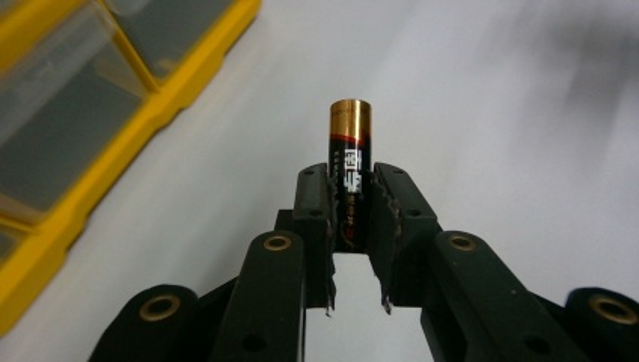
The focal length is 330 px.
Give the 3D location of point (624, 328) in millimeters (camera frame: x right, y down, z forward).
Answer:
(47, 22, 50)

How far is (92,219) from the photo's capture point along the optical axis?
0.231 meters

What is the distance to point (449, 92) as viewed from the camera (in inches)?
11.03

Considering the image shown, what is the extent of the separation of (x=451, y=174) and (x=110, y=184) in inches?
9.86

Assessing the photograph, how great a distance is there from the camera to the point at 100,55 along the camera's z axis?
7.42 inches

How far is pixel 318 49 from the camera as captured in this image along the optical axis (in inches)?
11.63

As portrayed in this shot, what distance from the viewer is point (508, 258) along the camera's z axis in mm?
227

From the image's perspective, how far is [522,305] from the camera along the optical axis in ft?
0.165

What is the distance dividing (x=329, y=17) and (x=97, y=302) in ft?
0.977

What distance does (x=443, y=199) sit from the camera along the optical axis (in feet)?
0.796

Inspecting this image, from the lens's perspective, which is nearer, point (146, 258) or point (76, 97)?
point (76, 97)

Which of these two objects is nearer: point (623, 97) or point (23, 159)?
point (23, 159)

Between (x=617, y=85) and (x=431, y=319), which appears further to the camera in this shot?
(x=617, y=85)

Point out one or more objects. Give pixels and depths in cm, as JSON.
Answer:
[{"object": "battery", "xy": [348, 162], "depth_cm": 9.1}]

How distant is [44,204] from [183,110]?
11.4 cm

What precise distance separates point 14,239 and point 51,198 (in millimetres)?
29

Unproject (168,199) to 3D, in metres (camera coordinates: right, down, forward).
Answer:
(-0.110, 0.013, 0.238)

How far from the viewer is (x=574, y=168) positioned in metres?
0.256
